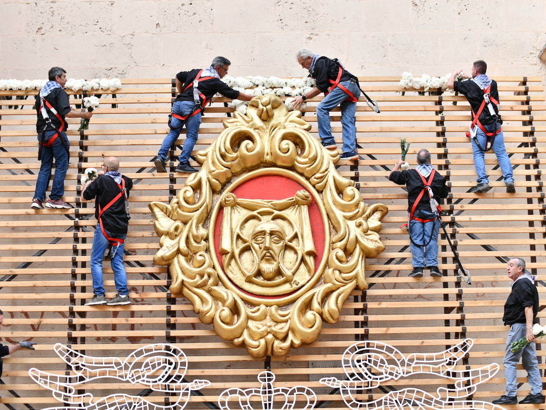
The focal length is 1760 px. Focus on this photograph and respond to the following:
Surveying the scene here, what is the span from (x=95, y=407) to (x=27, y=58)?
5.06m

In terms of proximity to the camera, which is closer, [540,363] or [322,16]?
[540,363]

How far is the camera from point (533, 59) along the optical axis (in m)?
19.8

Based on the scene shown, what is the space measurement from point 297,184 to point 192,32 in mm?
3233

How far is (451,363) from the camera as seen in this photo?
1685 centimetres

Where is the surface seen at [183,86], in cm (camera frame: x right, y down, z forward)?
(-93, -123, 1823)

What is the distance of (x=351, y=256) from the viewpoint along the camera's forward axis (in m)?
16.9

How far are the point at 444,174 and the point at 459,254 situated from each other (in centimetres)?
101

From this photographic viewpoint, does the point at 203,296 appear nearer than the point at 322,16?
Yes

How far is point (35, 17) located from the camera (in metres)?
20.1

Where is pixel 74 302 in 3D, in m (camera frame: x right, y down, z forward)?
(-1.95, 0.96, 17.23)

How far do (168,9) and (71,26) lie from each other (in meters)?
1.11

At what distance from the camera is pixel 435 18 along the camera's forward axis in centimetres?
1991

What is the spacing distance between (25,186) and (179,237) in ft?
6.51

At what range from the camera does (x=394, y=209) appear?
58.1ft

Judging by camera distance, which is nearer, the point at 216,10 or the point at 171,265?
the point at 171,265

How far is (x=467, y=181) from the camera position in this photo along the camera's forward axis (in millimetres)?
18555

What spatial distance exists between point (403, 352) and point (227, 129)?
9.32 ft

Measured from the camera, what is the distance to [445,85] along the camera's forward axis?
728 inches

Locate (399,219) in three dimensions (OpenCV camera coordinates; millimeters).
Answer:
(1279, 142, 17724)

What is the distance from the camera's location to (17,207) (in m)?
18.8
